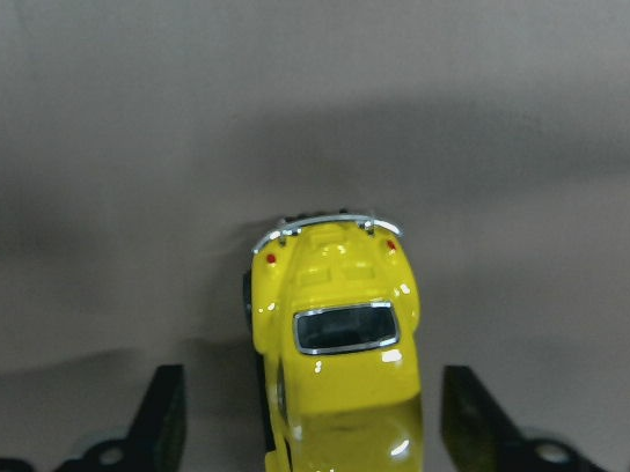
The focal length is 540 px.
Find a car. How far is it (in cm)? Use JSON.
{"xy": [330, 287], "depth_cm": 13.9}
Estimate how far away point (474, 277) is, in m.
0.170
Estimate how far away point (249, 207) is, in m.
0.158
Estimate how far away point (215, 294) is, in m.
0.164
